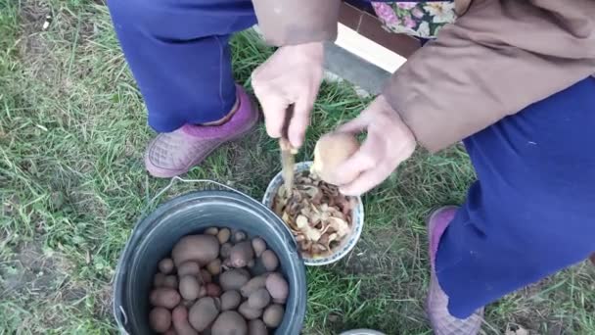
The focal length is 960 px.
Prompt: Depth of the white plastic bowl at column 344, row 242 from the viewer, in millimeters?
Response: ~1501mm

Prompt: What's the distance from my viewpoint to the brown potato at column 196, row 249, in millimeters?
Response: ~1467mm

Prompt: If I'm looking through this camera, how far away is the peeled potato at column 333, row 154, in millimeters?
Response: ~1176mm

